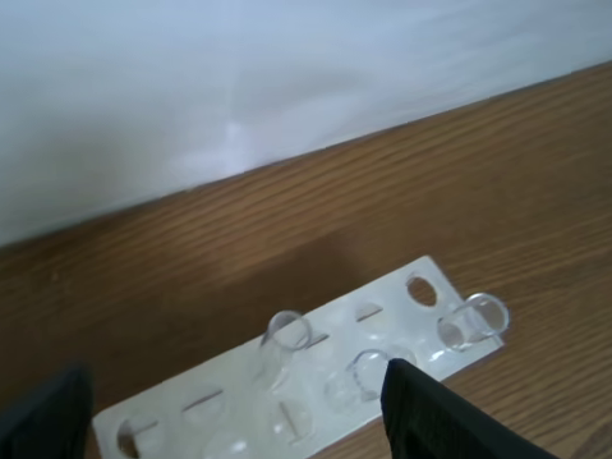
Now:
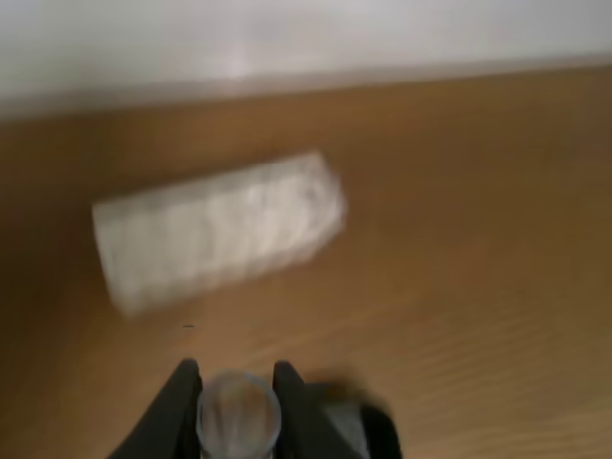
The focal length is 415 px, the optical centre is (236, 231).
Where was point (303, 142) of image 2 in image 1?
[342, 240]
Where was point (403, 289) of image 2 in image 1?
[556, 425]
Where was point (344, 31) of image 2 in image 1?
[359, 91]
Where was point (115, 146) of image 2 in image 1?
[94, 310]
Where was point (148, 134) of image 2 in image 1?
[136, 282]
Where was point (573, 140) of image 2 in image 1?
out of view
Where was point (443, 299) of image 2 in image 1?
out of view
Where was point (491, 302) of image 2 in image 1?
out of view
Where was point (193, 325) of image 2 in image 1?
out of view
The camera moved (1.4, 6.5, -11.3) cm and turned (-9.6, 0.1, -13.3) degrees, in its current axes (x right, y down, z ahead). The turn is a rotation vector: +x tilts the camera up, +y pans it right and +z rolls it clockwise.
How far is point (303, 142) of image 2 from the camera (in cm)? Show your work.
Same point in image 1: (342, 240)
Lens distortion: small
Corrected for the turn = (342, 240) rotated by (9.6, -0.1, 13.3) degrees = (345, 195)
Parallax in y = 195 - 142 = 53 px
Pixels from centre = 195 - 231 = -36 px
Depth = (focal length * move down - pixels from centre * move ahead) / parallax = (415 * 6.5 - (-36) * (-11.3)) / 53 = (2697.5 - 406.8) / 53 = 2290.7 / 53 = 43.2 cm
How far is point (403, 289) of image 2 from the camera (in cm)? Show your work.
Same point in image 1: (556, 425)
Lens distortion: small
Corrected for the turn = (556, 425) rotated by (9.6, -0.1, 13.3) degrees = (490, 408)
Parallax in y = 408 - 289 = 119 px
Pixels from centre = 408 - 231 = 177 px
Depth = (focal length * move down - pixels from centre * move ahead) / parallax = (415 * 6.5 - 177 * (-11.3)) / 119 = (2697.5 - (-2000.1)) / 119 = 4697.6 / 119 = 39.5 cm
